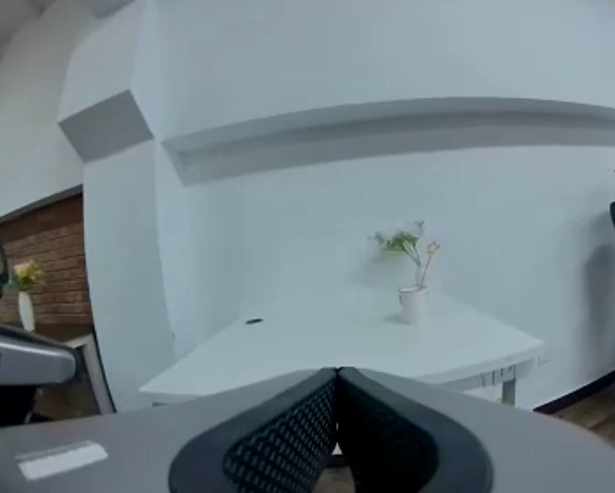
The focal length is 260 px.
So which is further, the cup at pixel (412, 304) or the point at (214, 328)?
The point at (214, 328).
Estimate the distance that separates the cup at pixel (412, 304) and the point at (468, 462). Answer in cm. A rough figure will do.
~66 cm.
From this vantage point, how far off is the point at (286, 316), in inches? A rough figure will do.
~39 in.
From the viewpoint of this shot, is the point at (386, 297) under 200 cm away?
Yes.
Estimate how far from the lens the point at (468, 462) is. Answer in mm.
~41 mm.
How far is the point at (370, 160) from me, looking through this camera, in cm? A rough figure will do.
~100 cm.
